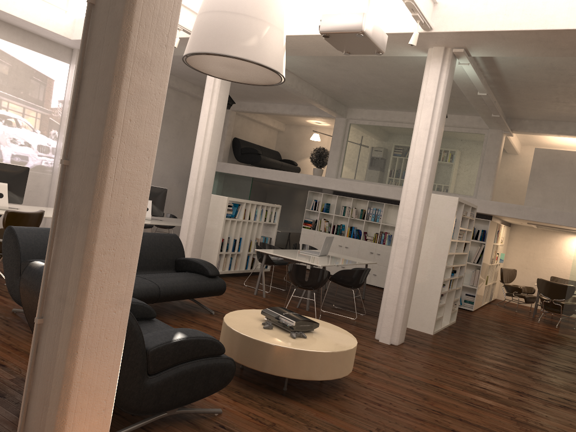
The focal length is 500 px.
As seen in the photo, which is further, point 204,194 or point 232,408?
point 204,194

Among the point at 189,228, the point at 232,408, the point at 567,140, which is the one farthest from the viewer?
the point at 567,140

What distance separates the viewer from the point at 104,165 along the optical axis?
2.81m

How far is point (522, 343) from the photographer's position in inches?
407

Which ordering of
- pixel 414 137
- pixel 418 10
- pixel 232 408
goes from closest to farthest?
pixel 232 408, pixel 418 10, pixel 414 137

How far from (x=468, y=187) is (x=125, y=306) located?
1274 centimetres

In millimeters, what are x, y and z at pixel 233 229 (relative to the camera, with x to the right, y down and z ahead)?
(-1285, 313, 11809)

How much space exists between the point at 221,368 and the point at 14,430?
5.37 feet

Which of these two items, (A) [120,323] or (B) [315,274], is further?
(B) [315,274]

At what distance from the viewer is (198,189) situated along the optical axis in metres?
10.7

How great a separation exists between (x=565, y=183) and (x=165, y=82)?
13080 mm

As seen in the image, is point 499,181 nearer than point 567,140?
No

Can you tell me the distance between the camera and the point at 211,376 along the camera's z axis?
14.3ft

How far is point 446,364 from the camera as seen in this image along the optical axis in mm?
7719

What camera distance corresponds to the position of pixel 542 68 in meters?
9.30

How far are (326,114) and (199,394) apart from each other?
13.2 metres

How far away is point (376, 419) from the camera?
16.9 feet

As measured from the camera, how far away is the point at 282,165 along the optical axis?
64.6ft

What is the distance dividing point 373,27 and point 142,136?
3.56 m

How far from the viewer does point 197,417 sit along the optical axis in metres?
4.50

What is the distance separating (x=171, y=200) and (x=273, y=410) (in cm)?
1307

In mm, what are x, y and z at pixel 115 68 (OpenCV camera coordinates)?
(-963, -822, 2787)

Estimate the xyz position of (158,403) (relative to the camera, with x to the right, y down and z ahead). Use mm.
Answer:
(-1033, 1497, 3992)
